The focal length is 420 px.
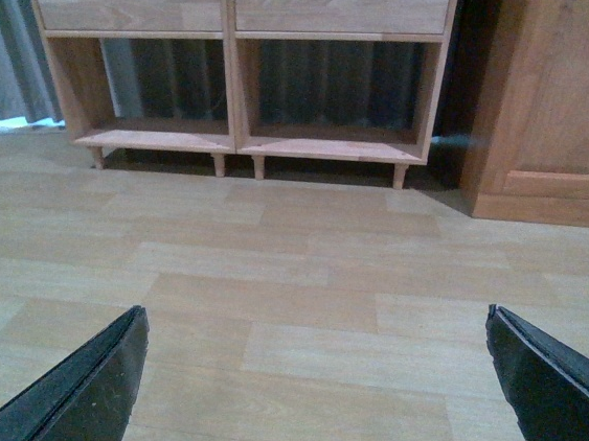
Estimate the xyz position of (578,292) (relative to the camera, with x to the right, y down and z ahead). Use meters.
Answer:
(0.611, 0.155, 0.909)

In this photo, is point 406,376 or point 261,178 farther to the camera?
point 261,178

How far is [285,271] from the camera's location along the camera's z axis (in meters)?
0.953

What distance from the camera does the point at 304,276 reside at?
94.0cm

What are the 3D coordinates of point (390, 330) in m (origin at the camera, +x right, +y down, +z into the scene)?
(0.185, 0.213, 0.806)

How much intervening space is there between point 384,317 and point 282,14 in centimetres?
78.3

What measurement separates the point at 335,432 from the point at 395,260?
0.470 meters

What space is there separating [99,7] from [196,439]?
43.60 inches

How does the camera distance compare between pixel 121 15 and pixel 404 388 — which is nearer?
pixel 404 388

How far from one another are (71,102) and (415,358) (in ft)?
4.235

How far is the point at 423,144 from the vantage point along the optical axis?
125.7cm

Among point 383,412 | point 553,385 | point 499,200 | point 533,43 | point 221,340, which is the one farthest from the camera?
point 499,200

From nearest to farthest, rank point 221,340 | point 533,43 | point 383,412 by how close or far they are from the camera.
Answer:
1. point 383,412
2. point 221,340
3. point 533,43

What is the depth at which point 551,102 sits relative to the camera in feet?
3.358

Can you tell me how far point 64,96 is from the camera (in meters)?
1.311

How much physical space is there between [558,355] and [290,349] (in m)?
0.714

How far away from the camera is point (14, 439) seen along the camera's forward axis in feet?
0.195

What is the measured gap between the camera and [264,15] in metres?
1.069

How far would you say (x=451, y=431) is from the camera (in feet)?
2.051

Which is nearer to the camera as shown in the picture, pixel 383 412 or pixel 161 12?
pixel 383 412

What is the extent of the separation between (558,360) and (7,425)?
0.097m

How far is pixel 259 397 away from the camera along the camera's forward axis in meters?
0.669

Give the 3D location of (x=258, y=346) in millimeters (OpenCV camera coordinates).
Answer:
(-66, 234, 766)
